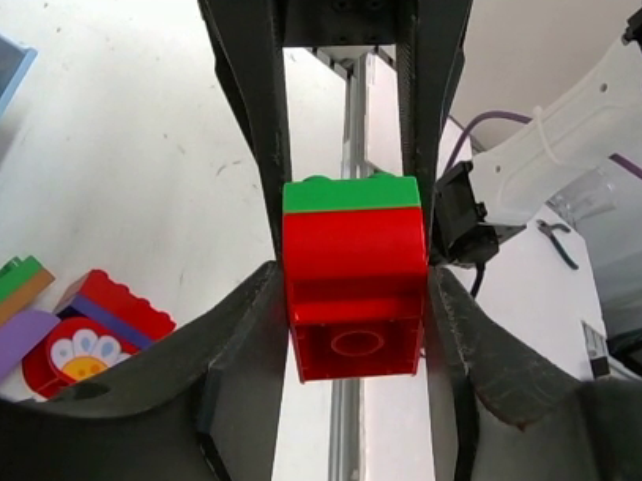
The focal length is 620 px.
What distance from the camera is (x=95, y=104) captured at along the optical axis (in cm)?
47.6

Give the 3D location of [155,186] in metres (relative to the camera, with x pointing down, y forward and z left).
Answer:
(-0.041, 0.485, 0.126)

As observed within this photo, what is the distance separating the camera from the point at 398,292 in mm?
143

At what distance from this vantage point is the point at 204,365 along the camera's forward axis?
89 mm

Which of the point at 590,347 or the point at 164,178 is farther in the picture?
the point at 590,347

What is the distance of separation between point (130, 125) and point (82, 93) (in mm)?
40

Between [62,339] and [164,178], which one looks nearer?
[62,339]

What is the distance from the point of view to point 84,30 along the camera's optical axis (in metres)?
0.50

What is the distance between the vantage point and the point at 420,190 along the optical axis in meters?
0.16

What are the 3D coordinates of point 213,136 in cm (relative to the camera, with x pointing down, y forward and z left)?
(-9.2, 55.3, 9.4)

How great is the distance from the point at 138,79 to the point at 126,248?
0.507 feet

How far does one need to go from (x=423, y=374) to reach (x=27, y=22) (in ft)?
1.51

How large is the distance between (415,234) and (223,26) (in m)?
0.07

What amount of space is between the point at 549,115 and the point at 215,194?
0.28 m

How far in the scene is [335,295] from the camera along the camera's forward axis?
0.14m

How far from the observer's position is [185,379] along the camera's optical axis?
83 millimetres

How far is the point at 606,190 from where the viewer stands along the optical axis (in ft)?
3.55

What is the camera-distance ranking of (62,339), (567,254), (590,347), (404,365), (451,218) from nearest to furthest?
(404,365) < (62,339) < (451,218) < (590,347) < (567,254)

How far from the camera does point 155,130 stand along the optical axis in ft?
1.67

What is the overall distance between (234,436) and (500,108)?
0.86 metres

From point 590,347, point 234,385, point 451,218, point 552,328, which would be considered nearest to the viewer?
point 234,385

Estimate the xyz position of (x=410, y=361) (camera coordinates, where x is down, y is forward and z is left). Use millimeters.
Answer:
(32, 166, -24)

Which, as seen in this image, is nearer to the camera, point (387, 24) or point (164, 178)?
point (387, 24)
